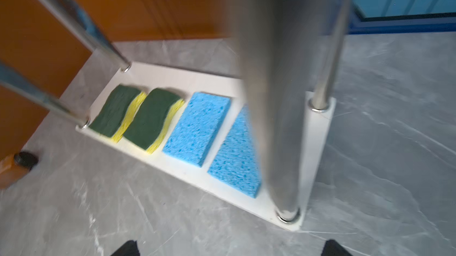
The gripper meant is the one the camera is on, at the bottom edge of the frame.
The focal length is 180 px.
Horizontally, the green-topped sponge @ (x=146, y=132) is offset from the gripper to the left.
From where the picture was taken, the blue sponge @ (x=188, y=145) is about 29 cm away.
The sideways correction needed to align the end effector with the blue sponge @ (x=188, y=145) is 7 cm to the left.
Ignoring sideways offset, the green-topped sponge @ (x=146, y=132) is ahead of the fingertips along the gripper's axis by 23 cm.
